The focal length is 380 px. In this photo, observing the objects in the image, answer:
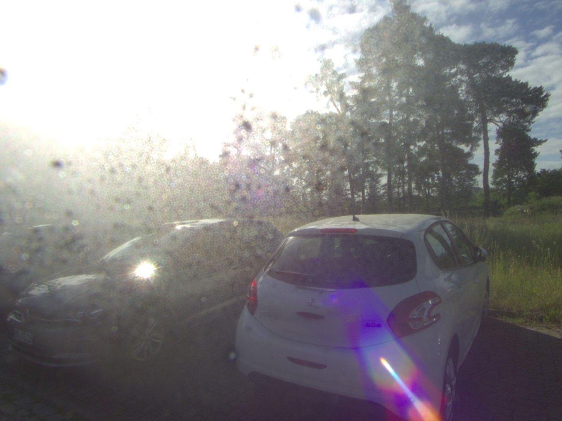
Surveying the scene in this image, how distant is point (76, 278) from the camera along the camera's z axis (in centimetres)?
400

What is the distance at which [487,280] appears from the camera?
4336 millimetres

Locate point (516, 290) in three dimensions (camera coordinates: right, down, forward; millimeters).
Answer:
(3656, 1202, 5748)

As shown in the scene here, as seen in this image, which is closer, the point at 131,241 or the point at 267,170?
the point at 131,241

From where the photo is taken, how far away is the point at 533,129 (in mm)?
40082

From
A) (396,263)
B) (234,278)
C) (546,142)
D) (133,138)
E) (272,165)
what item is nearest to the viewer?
(396,263)

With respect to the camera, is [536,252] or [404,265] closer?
[404,265]

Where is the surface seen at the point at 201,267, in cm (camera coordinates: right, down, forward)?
(-95, 66, 452)

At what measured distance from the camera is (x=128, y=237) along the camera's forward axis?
17.6 feet

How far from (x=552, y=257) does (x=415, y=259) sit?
7.02 m

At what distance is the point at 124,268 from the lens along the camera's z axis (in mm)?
4216

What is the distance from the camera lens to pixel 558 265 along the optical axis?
23.8 feet

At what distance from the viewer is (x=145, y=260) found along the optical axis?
14.9ft

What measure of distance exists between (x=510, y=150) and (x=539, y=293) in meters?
39.9

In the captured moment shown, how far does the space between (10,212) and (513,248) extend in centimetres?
7499

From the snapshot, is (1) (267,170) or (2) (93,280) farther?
(1) (267,170)

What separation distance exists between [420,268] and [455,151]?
171 ft

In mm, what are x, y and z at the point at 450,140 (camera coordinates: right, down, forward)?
(23491, -9410, 52124)

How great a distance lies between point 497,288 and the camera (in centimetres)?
590

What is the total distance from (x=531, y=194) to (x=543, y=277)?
8353 centimetres

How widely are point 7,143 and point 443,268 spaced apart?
1900cm

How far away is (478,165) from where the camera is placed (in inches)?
1909

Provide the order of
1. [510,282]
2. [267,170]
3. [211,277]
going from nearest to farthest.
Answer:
[211,277] < [510,282] < [267,170]
